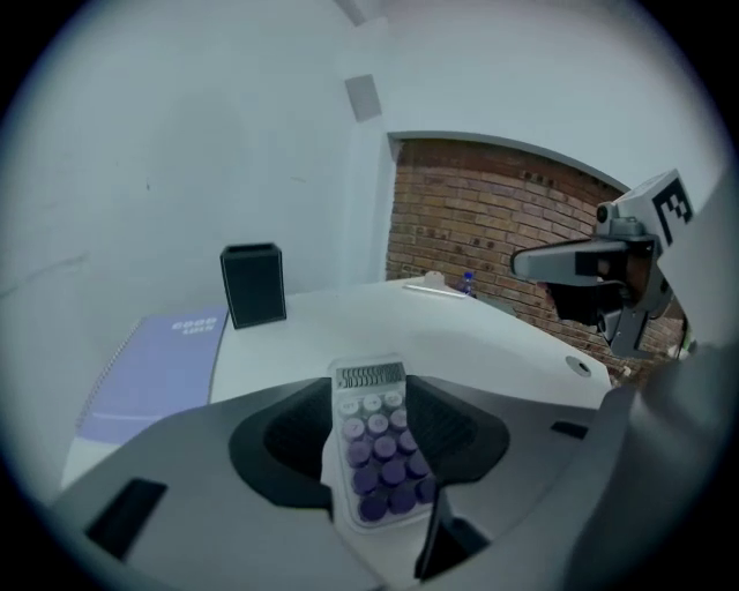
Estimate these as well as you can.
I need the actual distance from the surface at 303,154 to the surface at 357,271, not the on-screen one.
0.692 m.
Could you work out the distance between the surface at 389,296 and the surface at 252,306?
0.323 m.
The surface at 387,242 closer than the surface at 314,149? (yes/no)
No.
